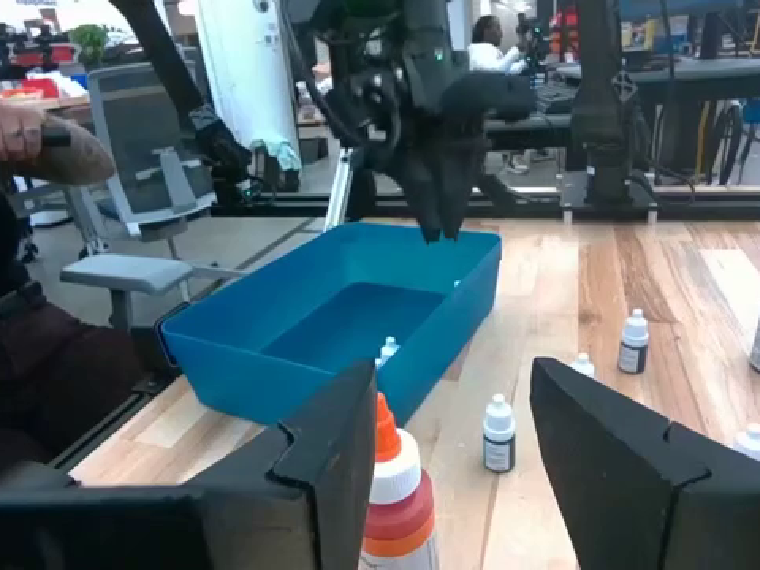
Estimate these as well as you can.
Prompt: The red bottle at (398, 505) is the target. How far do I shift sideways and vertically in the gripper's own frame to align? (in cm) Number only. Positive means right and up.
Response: (-1.3, -9.0)

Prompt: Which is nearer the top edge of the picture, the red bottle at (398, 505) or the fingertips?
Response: the fingertips

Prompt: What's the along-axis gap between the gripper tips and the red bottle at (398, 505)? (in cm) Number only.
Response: 5.7

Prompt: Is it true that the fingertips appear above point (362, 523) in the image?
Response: yes

